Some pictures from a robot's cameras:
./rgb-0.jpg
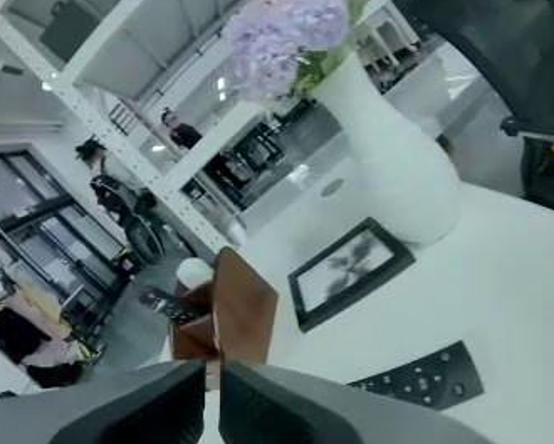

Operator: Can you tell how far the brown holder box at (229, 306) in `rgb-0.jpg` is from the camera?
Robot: Somewhere near 29.3cm.
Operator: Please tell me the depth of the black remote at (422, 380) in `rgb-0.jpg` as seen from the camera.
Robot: Approximately 16.5cm.
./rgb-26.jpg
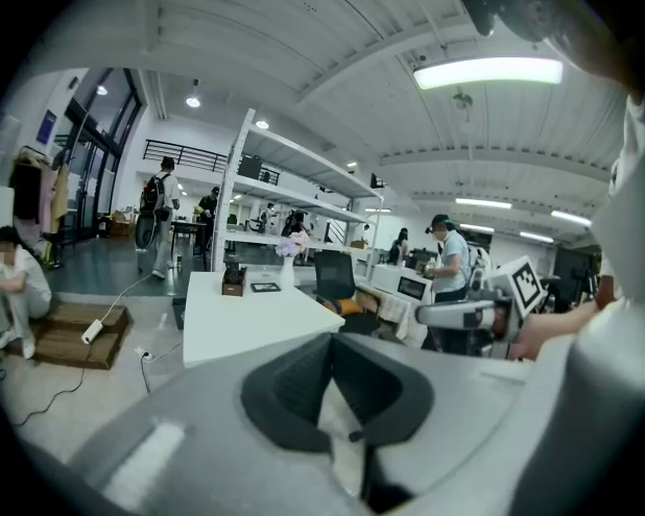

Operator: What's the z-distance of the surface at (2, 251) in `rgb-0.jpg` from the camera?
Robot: 250.0cm, roughly.
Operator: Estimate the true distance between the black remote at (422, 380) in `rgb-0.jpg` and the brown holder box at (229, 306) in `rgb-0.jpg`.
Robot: Approximately 21.1cm.
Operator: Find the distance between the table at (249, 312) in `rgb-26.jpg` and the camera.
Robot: It's roughly 61.8cm from the lens.
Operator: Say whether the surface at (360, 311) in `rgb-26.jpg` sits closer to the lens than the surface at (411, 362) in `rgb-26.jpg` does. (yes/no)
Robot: No.
